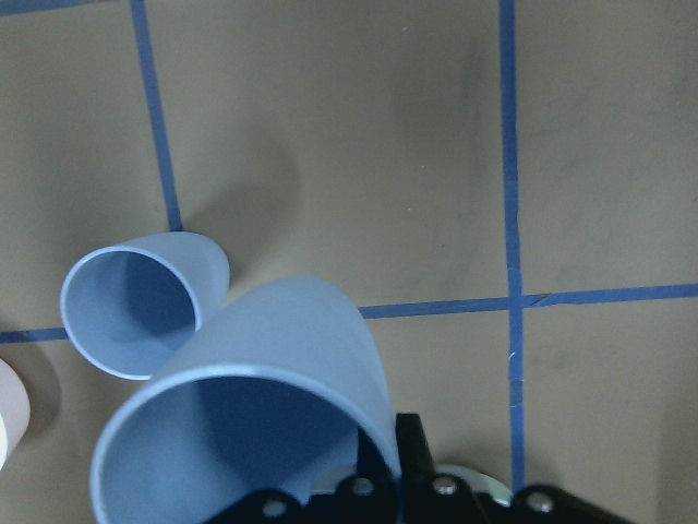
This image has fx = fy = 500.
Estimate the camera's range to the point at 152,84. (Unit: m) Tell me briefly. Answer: The point at 152,84 lies at roughly 0.35 meters from the camera.
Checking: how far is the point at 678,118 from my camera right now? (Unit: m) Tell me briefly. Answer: In camera coordinates, the point at 678,118 has a depth of 0.33 meters.
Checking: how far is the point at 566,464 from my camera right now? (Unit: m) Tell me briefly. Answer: Measured from the camera, the point at 566,464 is 0.40 meters away.
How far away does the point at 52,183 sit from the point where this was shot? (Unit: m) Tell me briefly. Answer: In this image, the depth of the point at 52,183 is roughly 0.37 meters.
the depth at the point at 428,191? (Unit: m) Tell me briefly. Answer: The distance from the camera to the point at 428,191 is 0.36 meters.
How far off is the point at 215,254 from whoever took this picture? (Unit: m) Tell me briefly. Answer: Measured from the camera, the point at 215,254 is 0.35 meters away.
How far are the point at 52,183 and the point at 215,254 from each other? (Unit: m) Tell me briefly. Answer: Measured point to point, the point at 52,183 and the point at 215,254 are 0.14 meters apart.
